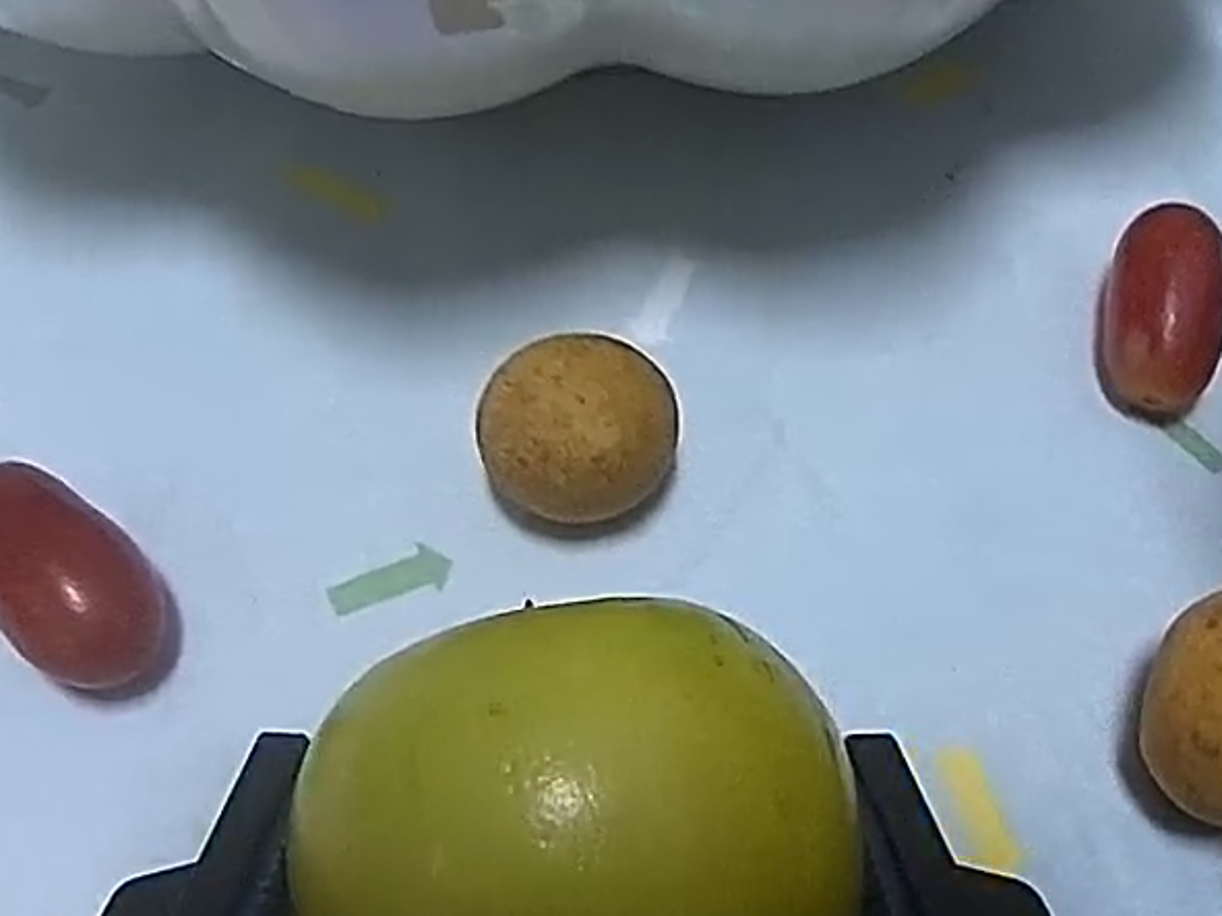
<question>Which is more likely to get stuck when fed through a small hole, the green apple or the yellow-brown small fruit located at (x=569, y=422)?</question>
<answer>The green apple</answer>
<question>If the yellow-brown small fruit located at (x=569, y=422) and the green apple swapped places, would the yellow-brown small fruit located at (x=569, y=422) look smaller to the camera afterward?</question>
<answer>No</answer>
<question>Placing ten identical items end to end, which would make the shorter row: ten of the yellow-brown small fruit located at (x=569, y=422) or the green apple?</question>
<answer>The yellow-brown small fruit</answer>
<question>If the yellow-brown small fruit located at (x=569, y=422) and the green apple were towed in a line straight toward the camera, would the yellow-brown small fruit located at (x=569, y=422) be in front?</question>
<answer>No</answer>
